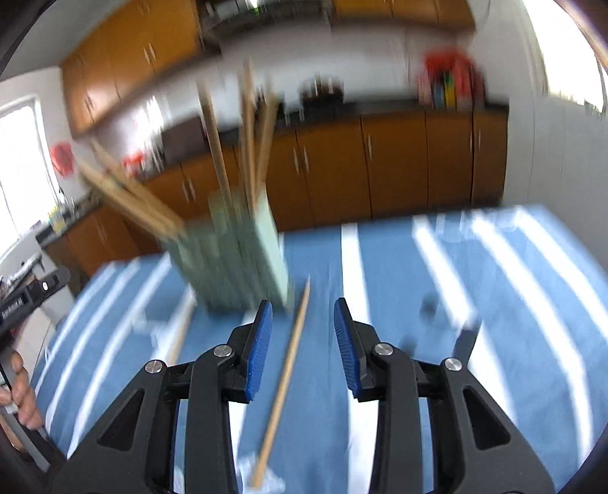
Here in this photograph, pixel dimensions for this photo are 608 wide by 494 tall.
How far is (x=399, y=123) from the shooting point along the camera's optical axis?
1150mm

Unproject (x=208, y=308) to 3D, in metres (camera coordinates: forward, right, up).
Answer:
(0.299, -0.132, -0.085)

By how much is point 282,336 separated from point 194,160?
1.374m

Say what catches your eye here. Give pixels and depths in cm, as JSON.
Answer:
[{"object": "cloth", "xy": [418, 342], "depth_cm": 22.0}, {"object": "holder", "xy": [236, 258], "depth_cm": 23.9}]

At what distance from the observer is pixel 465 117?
1.060 metres

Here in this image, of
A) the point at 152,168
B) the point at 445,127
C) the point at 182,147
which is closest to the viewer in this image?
the point at 445,127

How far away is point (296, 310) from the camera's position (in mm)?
301

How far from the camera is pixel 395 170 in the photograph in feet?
4.310

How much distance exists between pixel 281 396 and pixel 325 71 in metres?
1.937

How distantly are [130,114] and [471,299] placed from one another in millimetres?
2658

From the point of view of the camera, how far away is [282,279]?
0.286 meters

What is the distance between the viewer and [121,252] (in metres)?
1.473

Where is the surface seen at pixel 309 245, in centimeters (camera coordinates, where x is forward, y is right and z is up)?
(41.6, 1.0, 0.3)

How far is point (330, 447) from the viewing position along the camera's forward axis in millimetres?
150

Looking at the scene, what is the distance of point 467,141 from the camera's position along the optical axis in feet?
3.762

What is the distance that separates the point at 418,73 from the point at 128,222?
8.787 ft

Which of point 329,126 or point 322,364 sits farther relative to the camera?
point 329,126

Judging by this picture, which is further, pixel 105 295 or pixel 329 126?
pixel 329 126
